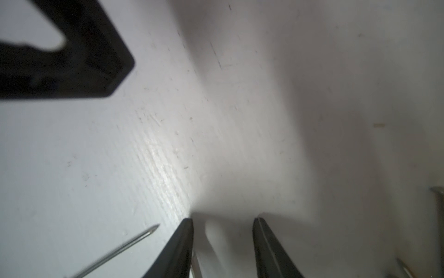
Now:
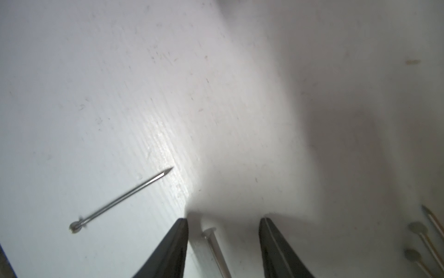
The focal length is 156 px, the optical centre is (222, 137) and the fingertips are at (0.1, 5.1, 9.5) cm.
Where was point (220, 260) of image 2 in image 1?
out of view
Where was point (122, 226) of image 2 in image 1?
out of view
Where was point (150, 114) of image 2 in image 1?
[137, 171]
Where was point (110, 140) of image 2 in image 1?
[96, 196]
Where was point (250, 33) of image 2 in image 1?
[232, 98]
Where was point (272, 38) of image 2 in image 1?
[252, 102]
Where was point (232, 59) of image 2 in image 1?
[216, 121]
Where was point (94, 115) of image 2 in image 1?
[81, 172]
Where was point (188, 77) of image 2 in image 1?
[174, 136]
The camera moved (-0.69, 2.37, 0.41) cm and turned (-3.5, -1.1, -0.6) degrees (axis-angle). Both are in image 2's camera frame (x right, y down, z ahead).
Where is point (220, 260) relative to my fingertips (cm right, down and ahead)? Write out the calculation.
In image 1: out of view, so can't triangulate
Depth ~ 9.3 cm
Right of the camera ~ -0.1 cm
Down from the camera ~ 6.8 cm
From the fingertips = (right, down, depth) - fingertips = (-0.1, 6.8, 9.3) - (0.1, 5.1, 9.5) = (-0.2, 1.7, -0.2) cm
Would closing now pinch that exact spot? maybe
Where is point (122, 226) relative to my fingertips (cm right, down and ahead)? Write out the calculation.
In image 1: out of view, so can't triangulate
Depth ~ 9.4 cm
Right of the camera ~ -6.1 cm
Down from the camera ~ 5.0 cm
From the fingertips = (right, down, depth) - fingertips = (-6.1, 5.0, 9.4) - (0.1, 5.1, 9.5) = (-6.2, -0.1, -0.1) cm
Would closing now pinch that exact spot? no
